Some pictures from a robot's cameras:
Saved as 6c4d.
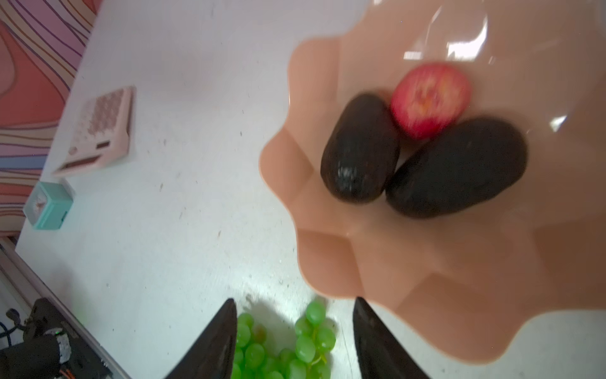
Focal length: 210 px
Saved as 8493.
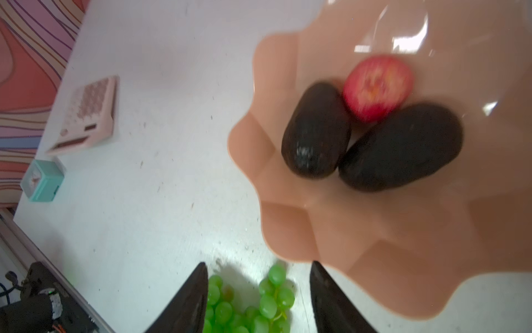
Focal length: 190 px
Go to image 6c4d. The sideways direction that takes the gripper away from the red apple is left.
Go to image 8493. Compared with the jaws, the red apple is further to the right in the image.
